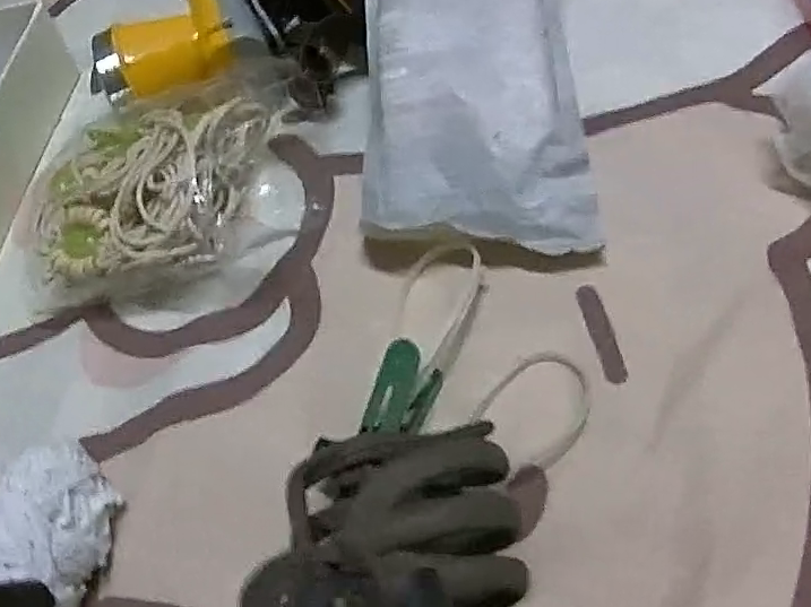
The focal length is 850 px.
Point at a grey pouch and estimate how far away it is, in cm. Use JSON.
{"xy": [474, 147], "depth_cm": 26.4}
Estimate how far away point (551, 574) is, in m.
0.218
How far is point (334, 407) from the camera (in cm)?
26.1
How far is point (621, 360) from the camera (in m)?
0.238
